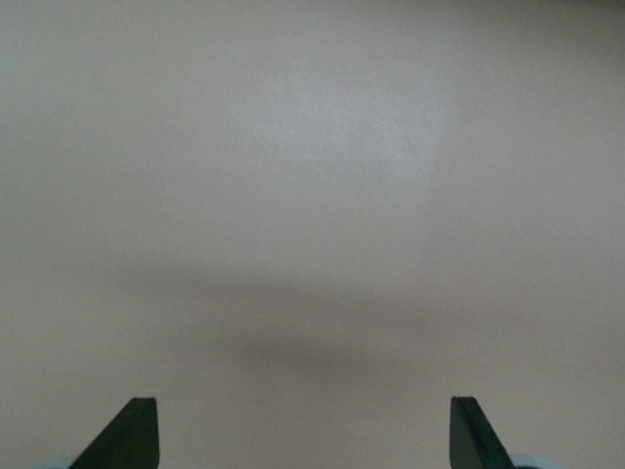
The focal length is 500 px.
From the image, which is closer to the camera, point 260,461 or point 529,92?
point 529,92

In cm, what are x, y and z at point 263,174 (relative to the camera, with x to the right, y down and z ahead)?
(-5.9, -7.2, 59.9)

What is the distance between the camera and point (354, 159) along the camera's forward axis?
1.947ft

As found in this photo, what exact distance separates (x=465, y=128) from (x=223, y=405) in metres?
0.450

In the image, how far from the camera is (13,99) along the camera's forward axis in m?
0.599

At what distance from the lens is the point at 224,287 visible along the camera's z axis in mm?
612

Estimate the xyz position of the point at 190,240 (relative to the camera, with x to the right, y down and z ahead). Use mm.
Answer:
(-147, 7, 608)

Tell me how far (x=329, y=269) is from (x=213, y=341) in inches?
6.61

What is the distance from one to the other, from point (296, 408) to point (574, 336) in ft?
1.173

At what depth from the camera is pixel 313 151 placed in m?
0.594

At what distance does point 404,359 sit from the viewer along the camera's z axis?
0.613m

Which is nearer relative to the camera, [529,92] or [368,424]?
[529,92]

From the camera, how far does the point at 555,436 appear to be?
0.616 m

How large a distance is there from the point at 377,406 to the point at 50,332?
41.2 cm

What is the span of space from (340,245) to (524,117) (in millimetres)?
272

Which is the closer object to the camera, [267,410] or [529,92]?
[529,92]

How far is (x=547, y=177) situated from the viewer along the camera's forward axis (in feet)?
1.929

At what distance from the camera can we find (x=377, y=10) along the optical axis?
57.6cm

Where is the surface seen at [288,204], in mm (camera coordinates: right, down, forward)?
(-28, -37, 601)

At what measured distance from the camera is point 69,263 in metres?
0.615

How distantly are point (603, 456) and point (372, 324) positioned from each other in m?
0.343
